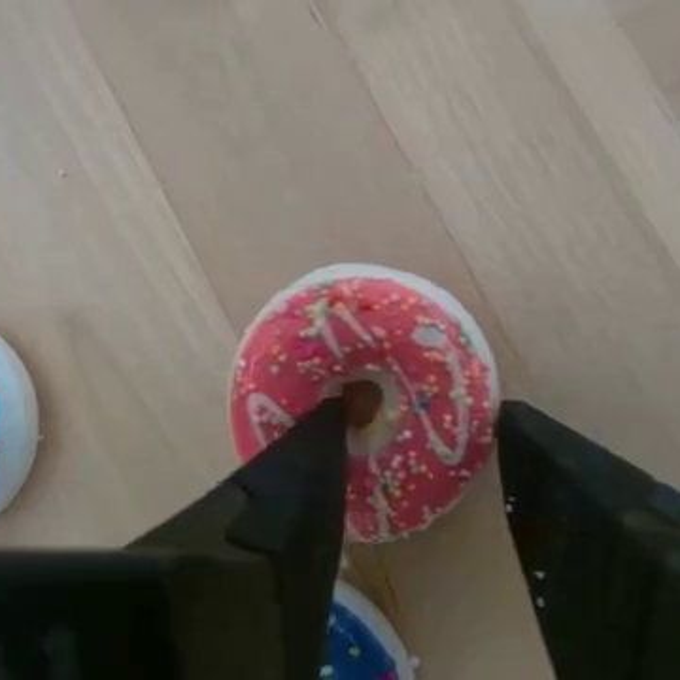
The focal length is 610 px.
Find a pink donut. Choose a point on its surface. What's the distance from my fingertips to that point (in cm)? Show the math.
Where the fingertips would meet: at (426, 443), depth ≈ 10.9 cm
Pink donut: at (363, 327), depth ≈ 10.3 cm
Ahead = object depth − fingertip depth = 10.3 − 10.9 = -0.6 cm
Right of the fingertips ≈ -1.1 cm
Down from the fingertips ≈ -2.1 cm
Distance = √(ahead² + right² + down²) = √((-0.6)² + (-1.1)² + (-2.1)²) = 2.4 cm
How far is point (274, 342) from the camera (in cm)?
10.7
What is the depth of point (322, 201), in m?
0.12
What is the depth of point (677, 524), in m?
0.06
